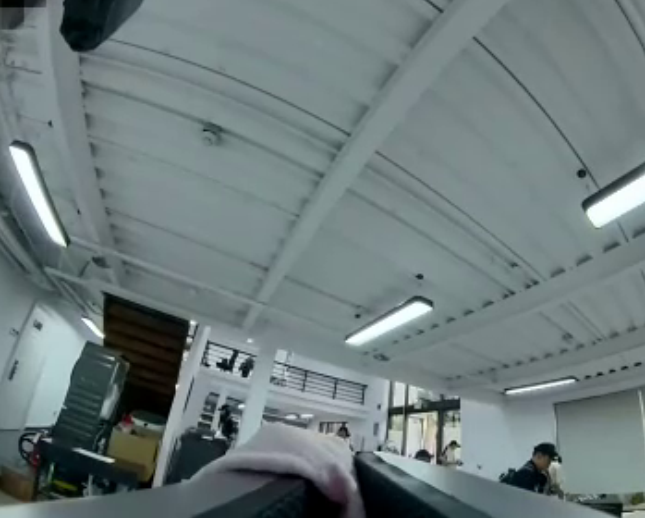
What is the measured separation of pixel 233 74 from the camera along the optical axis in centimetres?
136.1

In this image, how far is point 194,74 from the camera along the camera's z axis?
137.5 cm

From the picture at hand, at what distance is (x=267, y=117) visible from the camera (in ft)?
5.04

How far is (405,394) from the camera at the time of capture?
4.60 meters

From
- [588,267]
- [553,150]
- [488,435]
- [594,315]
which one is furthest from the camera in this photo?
[488,435]

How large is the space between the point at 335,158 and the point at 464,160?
0.74 meters

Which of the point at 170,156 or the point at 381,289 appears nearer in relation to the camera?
the point at 170,156

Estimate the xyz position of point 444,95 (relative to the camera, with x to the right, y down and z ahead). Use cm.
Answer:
(56.9, -81.6, 123.9)

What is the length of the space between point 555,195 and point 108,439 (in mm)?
4736

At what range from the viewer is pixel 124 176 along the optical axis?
2.05 metres

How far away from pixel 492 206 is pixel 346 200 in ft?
3.16

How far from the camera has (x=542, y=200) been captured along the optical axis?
1494 millimetres

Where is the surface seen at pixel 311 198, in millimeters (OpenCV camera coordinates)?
(-75, -400, 1884)

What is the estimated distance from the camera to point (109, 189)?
2.19 metres

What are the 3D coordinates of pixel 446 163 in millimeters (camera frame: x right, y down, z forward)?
(694, -565, 1520)

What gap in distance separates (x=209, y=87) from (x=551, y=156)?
74.44 inches

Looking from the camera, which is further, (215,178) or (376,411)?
(376,411)

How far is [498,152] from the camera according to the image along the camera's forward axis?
137.5 cm

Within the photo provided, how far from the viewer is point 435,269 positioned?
227.0cm

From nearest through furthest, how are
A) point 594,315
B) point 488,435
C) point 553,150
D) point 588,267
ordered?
1. point 553,150
2. point 588,267
3. point 594,315
4. point 488,435

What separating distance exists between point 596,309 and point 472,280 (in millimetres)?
1560

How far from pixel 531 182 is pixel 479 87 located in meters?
0.67

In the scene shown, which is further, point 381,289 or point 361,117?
point 381,289
